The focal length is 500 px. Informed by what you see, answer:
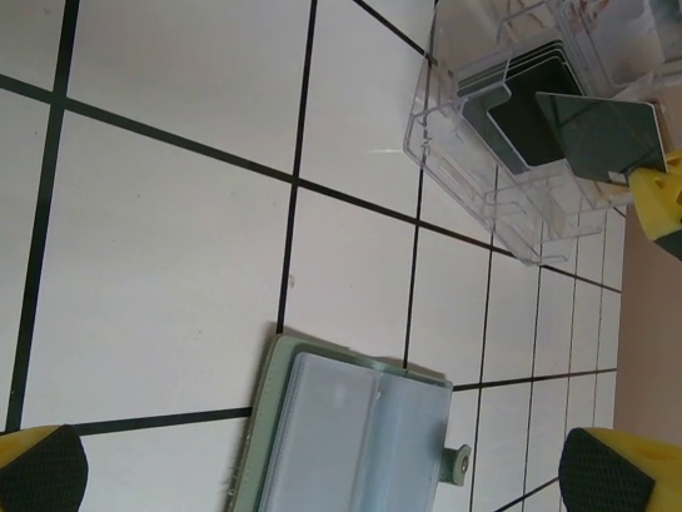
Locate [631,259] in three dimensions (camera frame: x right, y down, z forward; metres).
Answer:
(0.405, 0.006, 0.707)

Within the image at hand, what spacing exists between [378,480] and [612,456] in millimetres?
189

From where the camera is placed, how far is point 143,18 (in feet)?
0.54

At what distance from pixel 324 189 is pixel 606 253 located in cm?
49.1

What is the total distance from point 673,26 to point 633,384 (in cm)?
53.9

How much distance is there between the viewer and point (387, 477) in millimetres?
252

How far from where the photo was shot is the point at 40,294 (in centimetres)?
14.1

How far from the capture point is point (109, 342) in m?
0.16

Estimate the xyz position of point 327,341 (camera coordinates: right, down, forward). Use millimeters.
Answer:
(-7, 41, 236)

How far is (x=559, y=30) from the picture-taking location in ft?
0.84

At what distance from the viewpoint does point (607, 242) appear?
0.61m

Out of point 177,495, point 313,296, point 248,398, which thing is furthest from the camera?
point 313,296

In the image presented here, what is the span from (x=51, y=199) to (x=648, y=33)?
314 millimetres

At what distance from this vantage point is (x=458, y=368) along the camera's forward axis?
0.33 meters

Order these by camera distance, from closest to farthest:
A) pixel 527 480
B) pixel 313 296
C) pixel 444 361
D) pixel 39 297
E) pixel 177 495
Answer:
1. pixel 39 297
2. pixel 177 495
3. pixel 313 296
4. pixel 444 361
5. pixel 527 480

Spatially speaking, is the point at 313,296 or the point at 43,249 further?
the point at 313,296

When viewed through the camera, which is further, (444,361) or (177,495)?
(444,361)

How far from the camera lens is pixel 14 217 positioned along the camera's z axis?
0.446 feet

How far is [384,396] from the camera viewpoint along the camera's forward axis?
25.0cm

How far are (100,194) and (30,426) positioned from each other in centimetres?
7.3

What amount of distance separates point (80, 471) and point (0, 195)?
86mm

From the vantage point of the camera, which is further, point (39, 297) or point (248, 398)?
point (248, 398)

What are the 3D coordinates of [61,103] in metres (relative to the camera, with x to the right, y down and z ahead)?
(-0.084, -0.046, 0.146)
